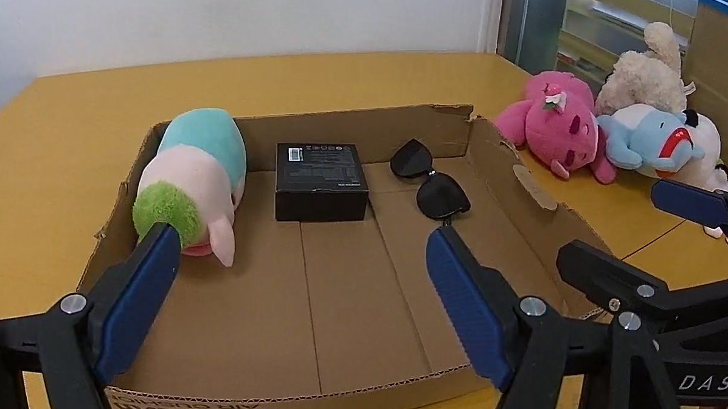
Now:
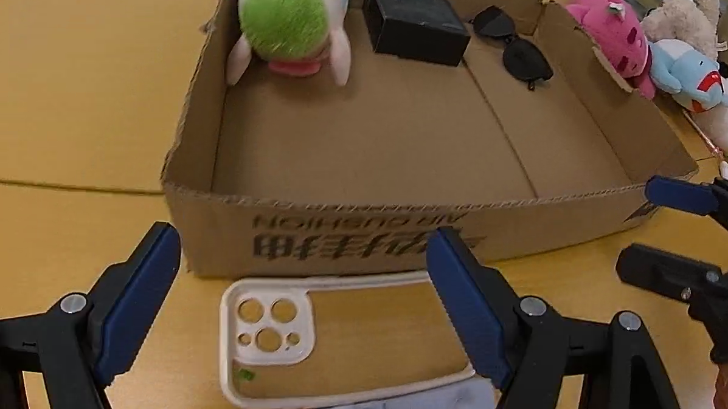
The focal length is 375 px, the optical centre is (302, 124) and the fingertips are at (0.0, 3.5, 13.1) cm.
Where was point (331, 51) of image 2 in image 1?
[211, 241]
